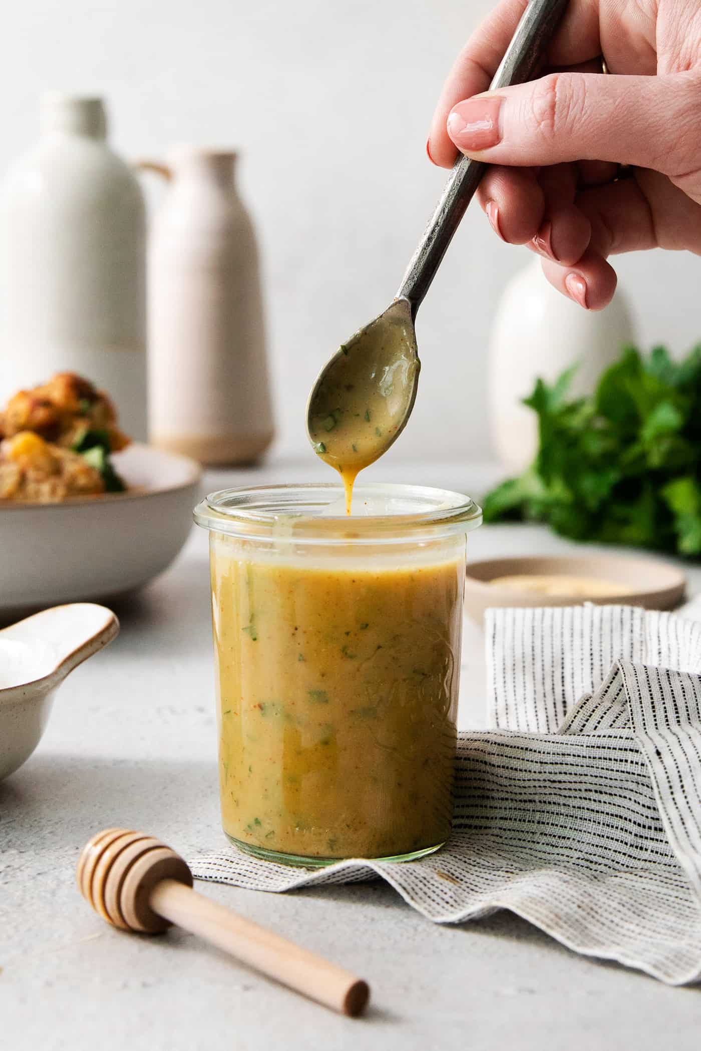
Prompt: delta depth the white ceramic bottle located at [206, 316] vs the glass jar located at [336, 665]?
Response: roughly 57.5 cm

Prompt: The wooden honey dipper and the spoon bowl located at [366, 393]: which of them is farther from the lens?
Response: the spoon bowl

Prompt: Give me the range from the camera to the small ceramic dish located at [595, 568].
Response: roughly 69.7 cm

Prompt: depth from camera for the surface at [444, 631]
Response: roughly 46.0 cm

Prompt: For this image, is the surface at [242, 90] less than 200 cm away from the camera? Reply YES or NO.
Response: YES

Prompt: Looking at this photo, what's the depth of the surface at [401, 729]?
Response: roughly 45.2 cm

